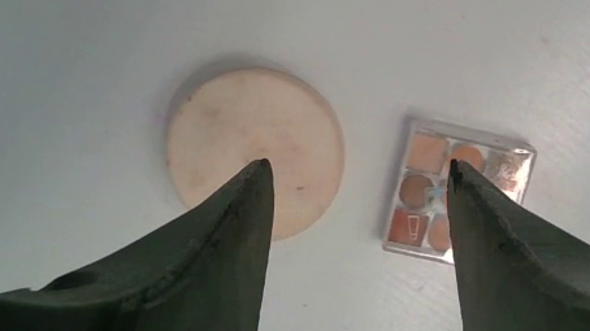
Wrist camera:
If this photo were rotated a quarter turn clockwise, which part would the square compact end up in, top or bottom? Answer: bottom
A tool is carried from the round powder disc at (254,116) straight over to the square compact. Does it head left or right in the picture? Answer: right
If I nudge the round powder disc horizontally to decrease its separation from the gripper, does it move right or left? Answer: right
